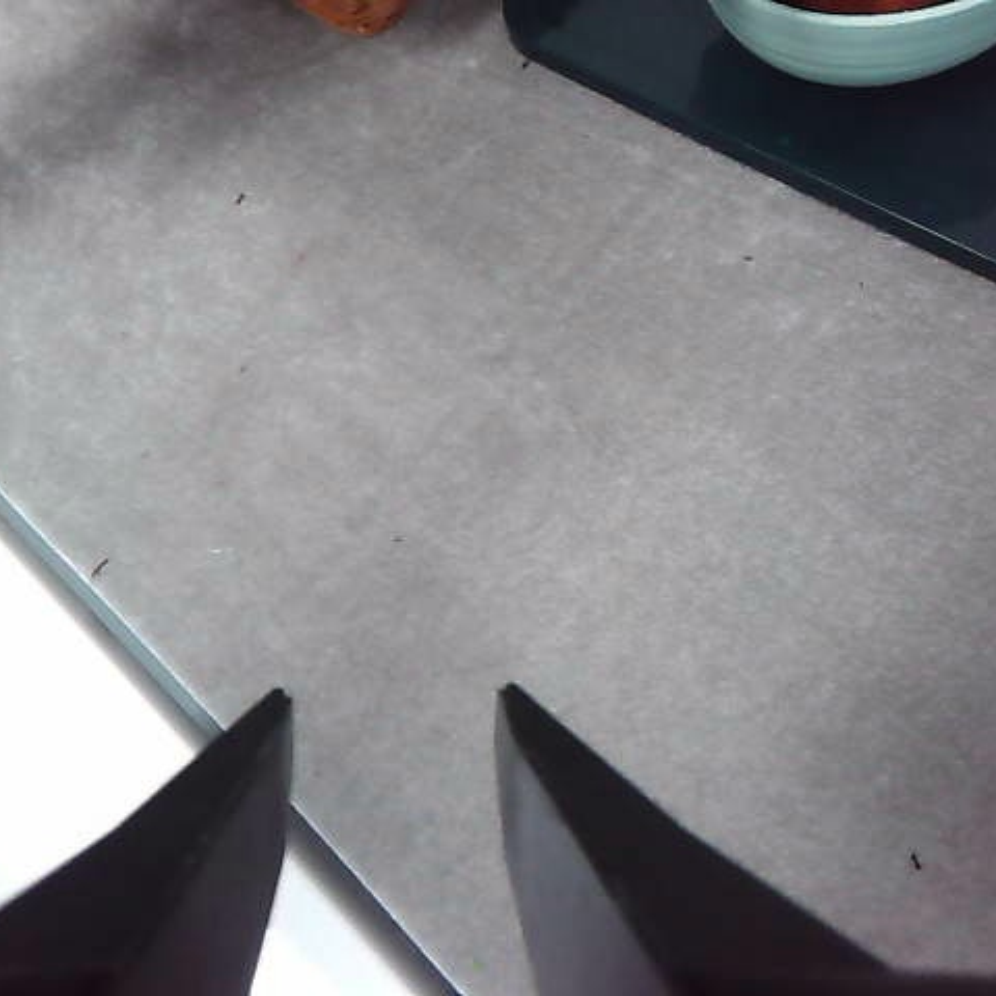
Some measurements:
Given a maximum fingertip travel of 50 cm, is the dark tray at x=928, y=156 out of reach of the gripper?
no
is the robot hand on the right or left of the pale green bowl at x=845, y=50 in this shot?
left
